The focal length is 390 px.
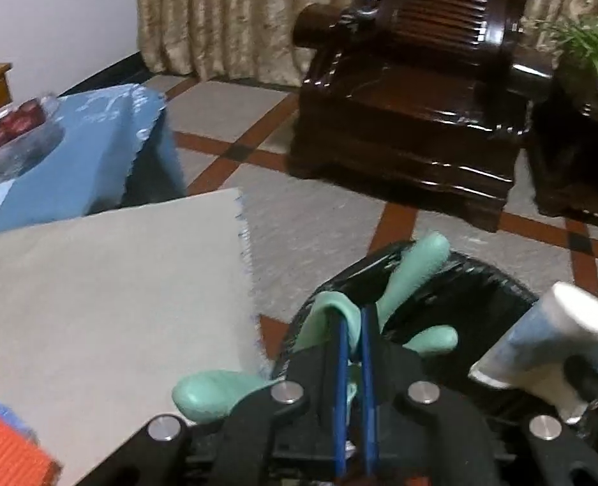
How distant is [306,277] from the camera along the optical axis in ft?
3.76

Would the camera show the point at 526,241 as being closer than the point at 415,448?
No

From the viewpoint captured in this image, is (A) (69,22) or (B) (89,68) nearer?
(A) (69,22)

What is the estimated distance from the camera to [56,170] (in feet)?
2.22

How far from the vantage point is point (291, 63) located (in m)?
2.09

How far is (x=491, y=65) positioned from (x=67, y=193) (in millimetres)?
1576

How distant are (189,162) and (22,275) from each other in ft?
3.87

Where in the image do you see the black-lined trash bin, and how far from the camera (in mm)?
[485, 287], 436 mm

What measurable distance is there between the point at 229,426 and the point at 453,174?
4.135 feet

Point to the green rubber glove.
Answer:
(402, 275)

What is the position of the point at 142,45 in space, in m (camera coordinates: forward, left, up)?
(2.301, 1.125, 1.321)

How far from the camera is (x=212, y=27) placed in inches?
81.23

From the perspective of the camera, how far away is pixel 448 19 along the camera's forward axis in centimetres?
139.5

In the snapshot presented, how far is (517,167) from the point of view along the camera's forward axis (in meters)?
1.58

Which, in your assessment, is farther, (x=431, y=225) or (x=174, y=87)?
(x=174, y=87)

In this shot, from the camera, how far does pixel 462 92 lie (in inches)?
52.69

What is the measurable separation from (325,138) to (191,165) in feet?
1.93

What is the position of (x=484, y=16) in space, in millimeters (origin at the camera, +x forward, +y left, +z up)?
(1327, -763, 966)

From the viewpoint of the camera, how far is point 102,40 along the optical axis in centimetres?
200.8
